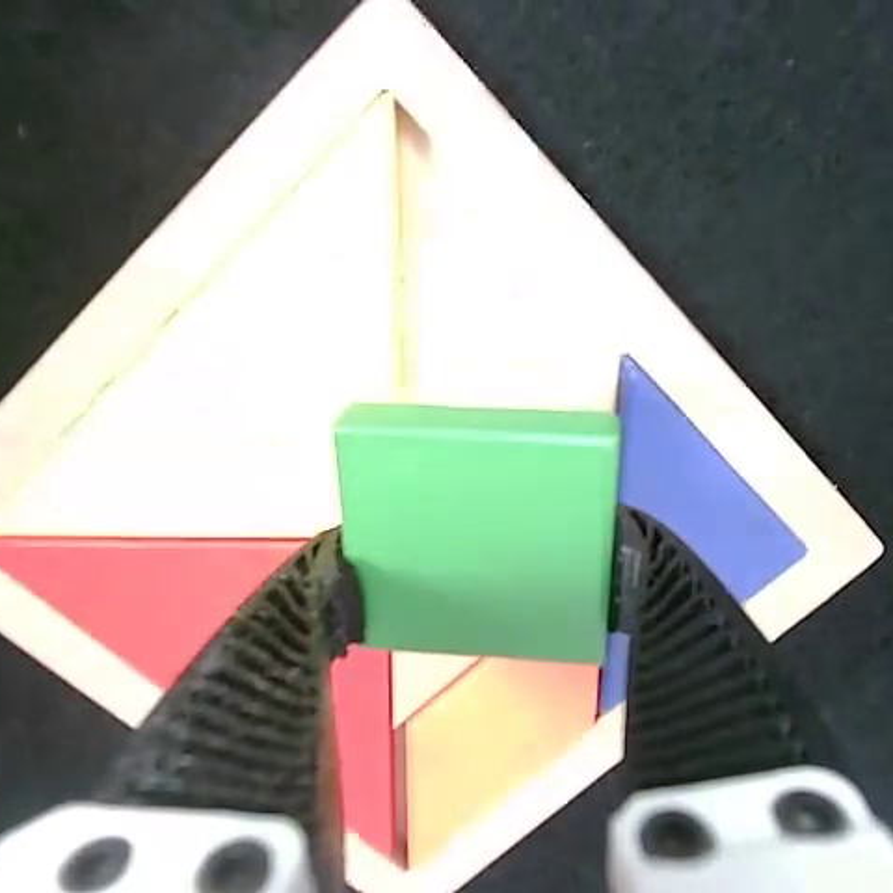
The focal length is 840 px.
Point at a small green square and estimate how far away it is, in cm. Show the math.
Location: (477, 510)
Opposite edges: (345, 527), (612, 538)
Apparent size = √((612 − 345)² + (538 − 527)²) = 267 px
Real size ≈ 3.8 cm
Depth = focal length × real size / apparent size = 840 × 3.8 / 267 = 12.0 cm
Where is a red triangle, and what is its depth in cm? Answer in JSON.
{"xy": [151, 596], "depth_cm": 15.3}
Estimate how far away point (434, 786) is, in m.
0.170
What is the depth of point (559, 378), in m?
0.145
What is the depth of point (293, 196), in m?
0.133
